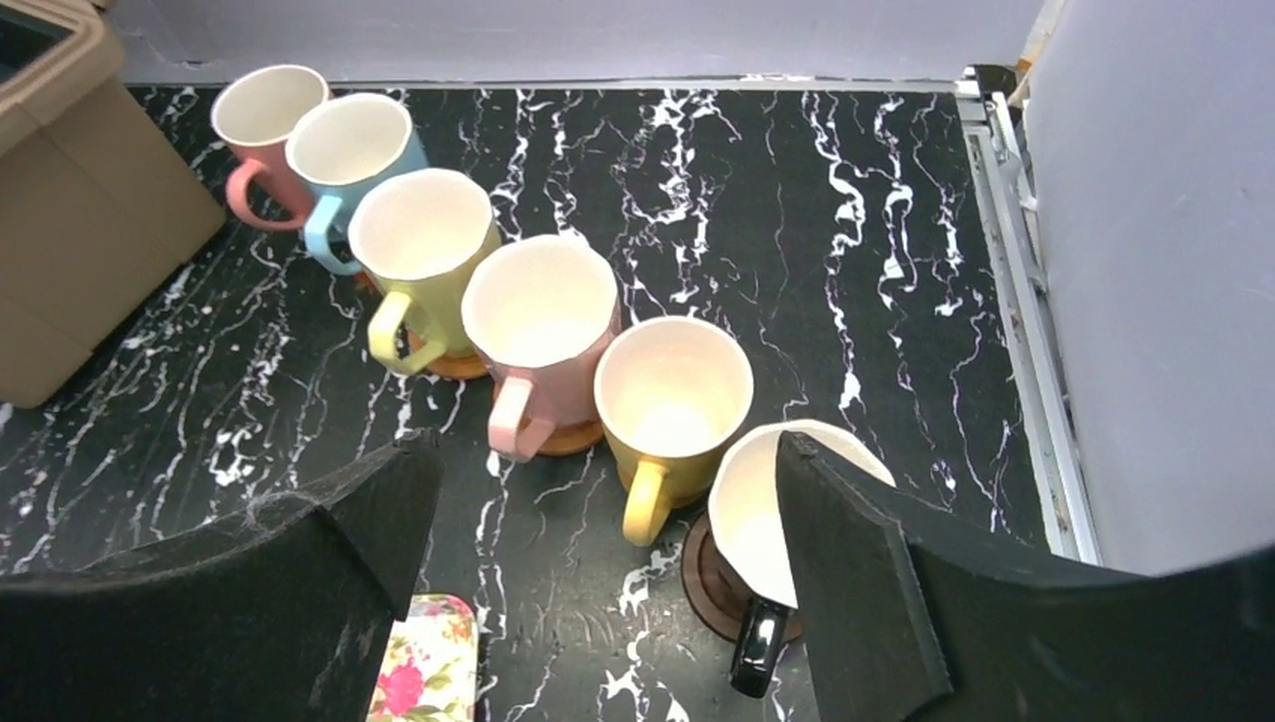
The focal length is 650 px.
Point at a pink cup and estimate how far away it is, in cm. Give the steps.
Position in the image: (542, 294)
Edge pixels: (484, 359), (618, 330)
Size in the image = √((618 − 484)² + (359 − 330)²) = 137 px
Real size ≈ 7.0 cm
Depth = focal length × real size / size in the image = 650 × 7.0 / 137 = 33.2 cm
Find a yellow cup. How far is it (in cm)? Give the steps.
Position in the image: (423, 224)
Edge pixels: (413, 172), (446, 355)
Size in the image = √((446 − 413)² + (355 − 172)²) = 186 px
Real size ≈ 11.4 cm
Depth = focal length × real size / size in the image = 650 × 11.4 / 186 = 39.8 cm
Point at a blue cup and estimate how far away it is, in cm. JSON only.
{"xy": [352, 146], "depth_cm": 42.8}
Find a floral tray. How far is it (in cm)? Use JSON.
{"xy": [427, 683], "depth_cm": 36.6}
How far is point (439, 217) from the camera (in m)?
0.395
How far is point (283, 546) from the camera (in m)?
0.082
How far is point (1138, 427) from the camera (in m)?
0.386
